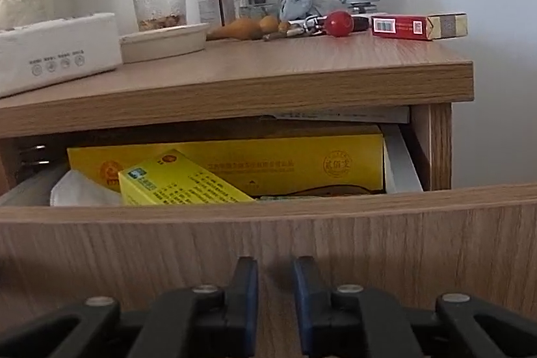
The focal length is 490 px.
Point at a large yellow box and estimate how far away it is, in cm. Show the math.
Pixel: (305, 162)
Edge pixels: (70, 167), (383, 156)
Size in pixels = √((383 - 70)² + (167 - 156)²) = 313 px
Physical size ≈ 24.7 cm
Depth = focal length · physical size / size in pixels = 490 · 24.7 / 313 = 38.7 cm
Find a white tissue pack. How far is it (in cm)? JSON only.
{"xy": [34, 56], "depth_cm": 39.0}
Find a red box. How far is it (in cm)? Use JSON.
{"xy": [409, 26], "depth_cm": 41.7}
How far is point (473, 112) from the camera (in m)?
0.750
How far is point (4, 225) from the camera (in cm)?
15.9
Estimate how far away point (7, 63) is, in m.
0.373
